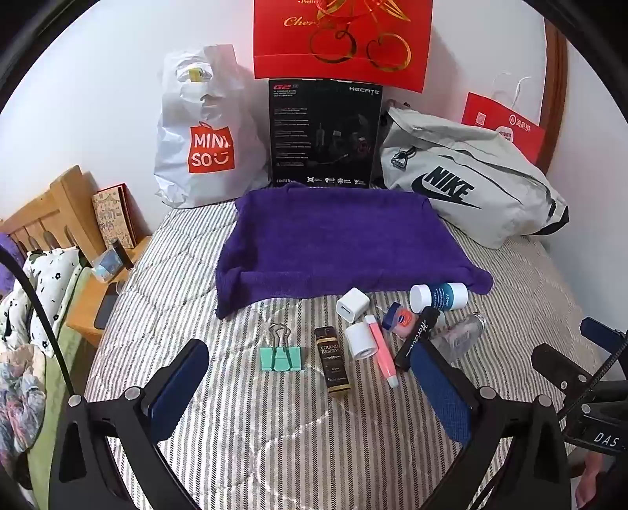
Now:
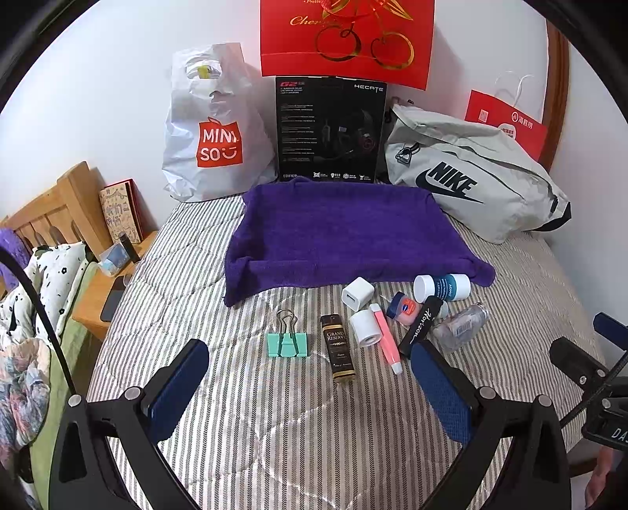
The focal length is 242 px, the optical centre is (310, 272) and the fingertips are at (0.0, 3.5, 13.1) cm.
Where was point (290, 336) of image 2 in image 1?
[283, 350]
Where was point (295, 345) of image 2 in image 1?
[289, 359]
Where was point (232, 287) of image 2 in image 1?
[224, 300]
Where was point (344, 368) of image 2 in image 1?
[339, 382]
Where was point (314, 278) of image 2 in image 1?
[307, 289]
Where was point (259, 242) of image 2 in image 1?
[251, 252]
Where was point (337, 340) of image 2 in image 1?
[331, 354]
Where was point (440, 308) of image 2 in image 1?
[437, 318]
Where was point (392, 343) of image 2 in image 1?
[387, 356]
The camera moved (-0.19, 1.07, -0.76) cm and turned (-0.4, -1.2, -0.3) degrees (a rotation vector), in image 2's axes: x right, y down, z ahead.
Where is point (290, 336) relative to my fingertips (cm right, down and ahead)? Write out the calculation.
Match in image 1: (283, 350)
Lens distortion: too large to triangulate
Depth by eye ≈ 24.4 cm
Right of the camera ≈ -2.1 cm
Down from the camera ≈ 6.7 cm
Offset = (right, down, depth) − fingertips = (-2.1, 6.7, 24.4) − (0.0, 3.5, 13.1) = (-2.1, 3.2, 11.3) cm
Would closing now pinch that exact spot? no
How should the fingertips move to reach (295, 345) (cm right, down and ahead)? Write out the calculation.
Match in image 1: (289, 359)
Lens distortion: too large to triangulate
Depth by eye ≈ 24.1 cm
Right of the camera ≈ -1.5 cm
Down from the camera ≈ 7.6 cm
Offset = (right, down, depth) − fingertips = (-1.5, 7.6, 24.1) − (0.0, 3.5, 13.1) = (-1.5, 4.1, 11.0) cm
Would closing now pinch that exact spot? no
